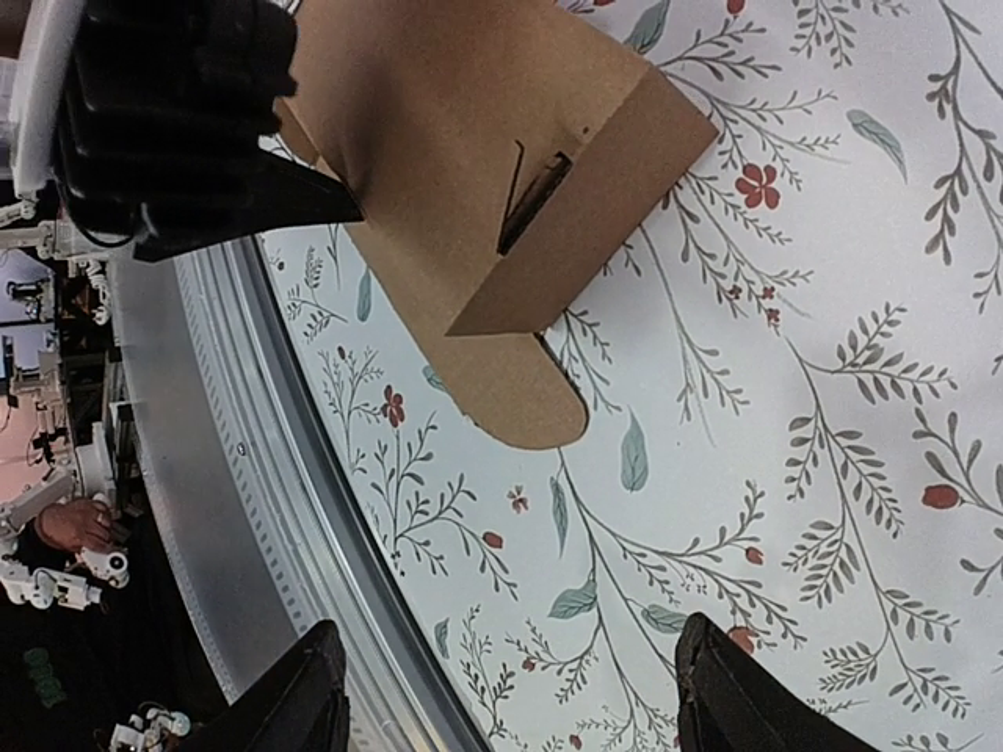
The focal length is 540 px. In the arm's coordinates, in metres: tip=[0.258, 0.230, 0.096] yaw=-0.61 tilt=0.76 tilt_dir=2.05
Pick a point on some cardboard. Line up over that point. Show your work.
Cardboard: pixel (503, 140)
Where the gripper would land: (687, 511)
Error right in the picture ≈ -0.030 m
Error up in the picture ≈ 0.109 m
Picture right, in the arm's axes = (cos(yaw), sin(yaw)) = (cos(-0.61), sin(-0.61)) = (0.820, -0.573)
Picture up, in the arm's axes = (-sin(yaw), cos(yaw)) = (0.573, 0.820)
Move = error right × picture right + error up × picture up = -0.030 × (0.820, -0.573) + 0.109 × (0.573, 0.820) = (0.038, 0.107) m
Target = tip + move = (0.258, 0.230) + (0.038, 0.107) = (0.296, 0.337) m
Distance to move = √(0.038² + 0.107²) = 0.114 m
Already lined up (within 0.02 m)? 0.114 ≥ 0.02, so no
